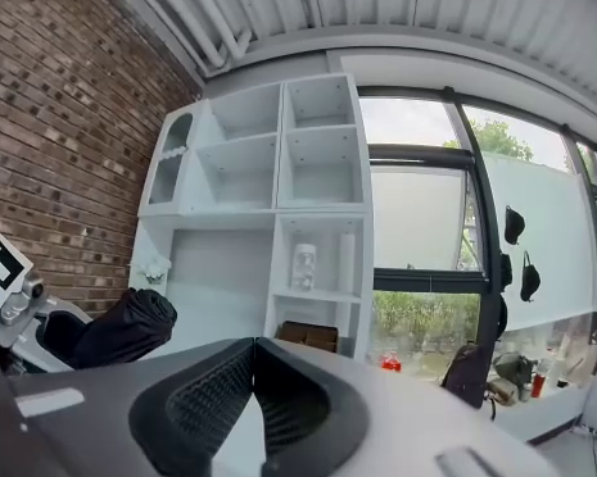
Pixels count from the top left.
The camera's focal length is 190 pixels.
How much distance separates the camera from the umbrella near <126, 325>?
a. 6 cm
b. 12 cm
c. 3 cm
d. 2 cm
b

Please tell me the depth of the spot at pixel <114, 266> as seen from the camera.
a. 32 cm
b. 68 cm
b

Distance between the spot at pixel <150, 250> and the umbrella near <126, 325> please
a. 45 cm
b. 88 cm
b

Estimate the distance between the camera and the spot at pixel <267, 72>.
a. 224 cm
b. 122 cm
b

What depth would a depth sensor at the camera report for the spot at pixel <212, 75>?
a. 60 cm
b. 111 cm
b

